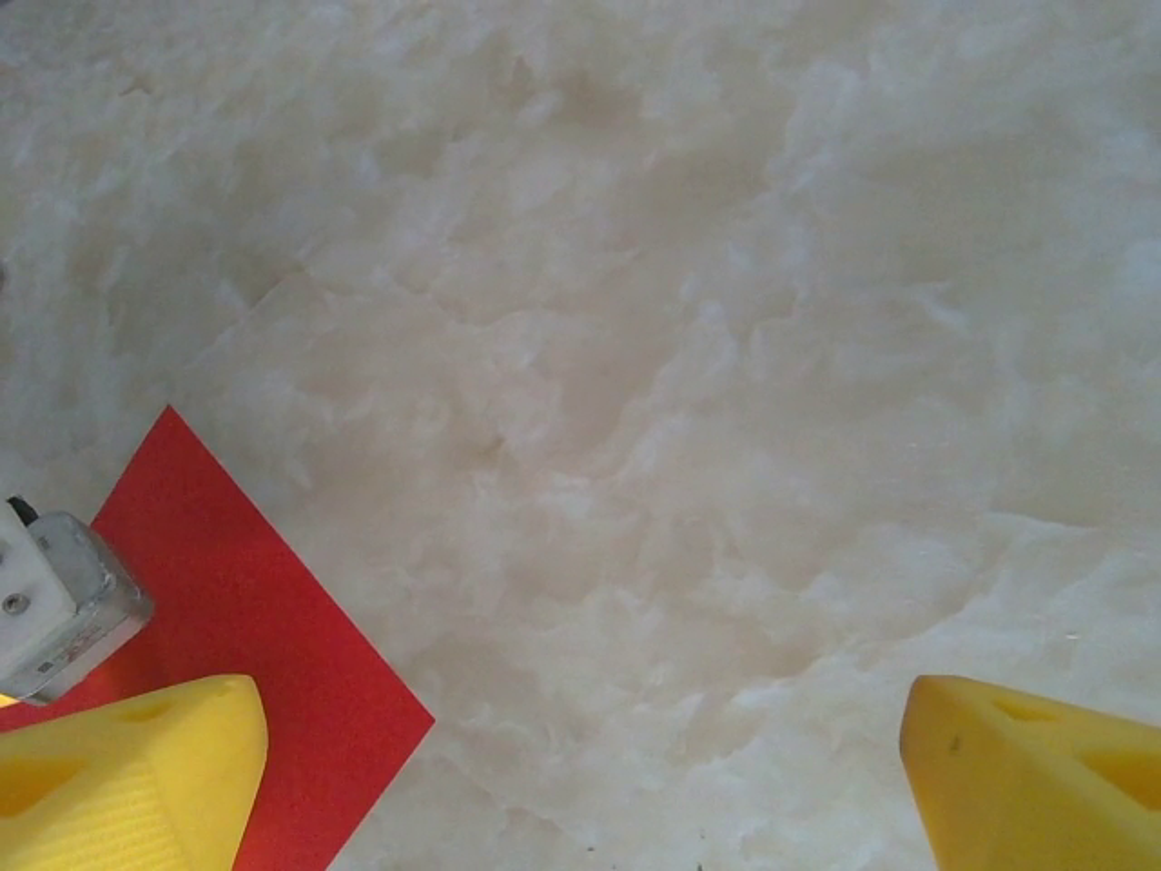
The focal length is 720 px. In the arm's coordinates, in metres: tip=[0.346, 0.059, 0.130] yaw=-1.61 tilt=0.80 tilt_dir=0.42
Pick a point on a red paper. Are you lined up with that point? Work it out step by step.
Red paper: pixel (243, 608)
Where the gripper would land, going straight down: (760, 664)
Error right in the image ~ -0.199 m
Error up in the image ~ 0.018 m
Image right, in the arm's axes = (cos(yaw), sin(yaw)) = (cos(-1.61), sin(-1.61)) = (-0.039, -0.999)
Image up, in the arm's axes = (-sin(yaw), cos(yaw)) = (0.999, -0.039)
Move = error right * image right + error up * image up = -0.199 * (-0.039, -0.999) + 0.018 * (0.999, -0.039) = (0.026, 0.198) m
New position = tip + move = (0.346, 0.059) + (0.026, 0.198) = (0.372, 0.257) m
Length of the move = sqrt(0.026**2 + 0.198**2) = 0.200 m
Lined up (within 0.02 m)? 0.200 >= 0.02, so no
